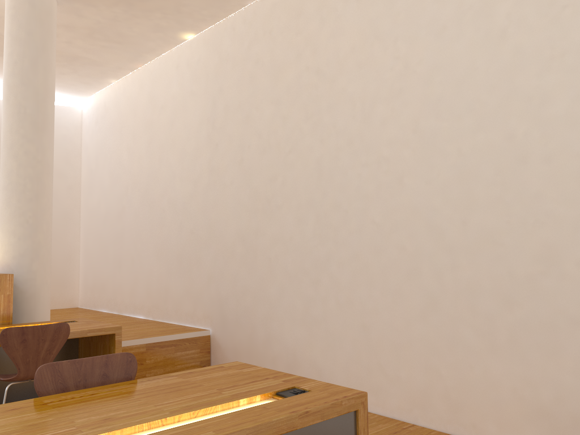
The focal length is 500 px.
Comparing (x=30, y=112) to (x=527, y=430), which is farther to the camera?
(x=30, y=112)

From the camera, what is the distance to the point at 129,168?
6.54 metres

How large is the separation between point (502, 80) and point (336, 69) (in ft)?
4.41

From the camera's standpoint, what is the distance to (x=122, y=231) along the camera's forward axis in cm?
663

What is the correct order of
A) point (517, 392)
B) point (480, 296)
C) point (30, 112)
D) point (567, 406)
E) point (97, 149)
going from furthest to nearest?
point (97, 149)
point (30, 112)
point (480, 296)
point (517, 392)
point (567, 406)

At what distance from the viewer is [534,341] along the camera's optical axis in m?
2.68

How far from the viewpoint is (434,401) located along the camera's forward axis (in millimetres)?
3108

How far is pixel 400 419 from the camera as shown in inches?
129

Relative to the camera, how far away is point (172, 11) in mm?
4901

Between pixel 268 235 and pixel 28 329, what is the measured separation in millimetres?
2021

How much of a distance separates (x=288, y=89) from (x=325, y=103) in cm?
50

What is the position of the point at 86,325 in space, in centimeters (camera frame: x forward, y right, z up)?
(367, -148, -79)

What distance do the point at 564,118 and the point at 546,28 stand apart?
51cm

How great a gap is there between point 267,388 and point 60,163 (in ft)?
22.8

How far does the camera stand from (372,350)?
348cm

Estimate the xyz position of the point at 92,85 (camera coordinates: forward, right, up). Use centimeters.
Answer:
(719, -283, 189)

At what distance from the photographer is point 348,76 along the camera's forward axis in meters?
3.75

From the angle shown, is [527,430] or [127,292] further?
[127,292]

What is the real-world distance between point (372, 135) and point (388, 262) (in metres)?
0.90

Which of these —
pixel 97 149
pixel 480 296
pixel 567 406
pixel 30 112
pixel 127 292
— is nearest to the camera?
pixel 567 406

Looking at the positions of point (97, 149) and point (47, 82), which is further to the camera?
point (97, 149)

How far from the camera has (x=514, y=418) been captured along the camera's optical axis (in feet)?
8.99

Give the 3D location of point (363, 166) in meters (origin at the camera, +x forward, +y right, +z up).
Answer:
(3.61, 0.53, 0.36)
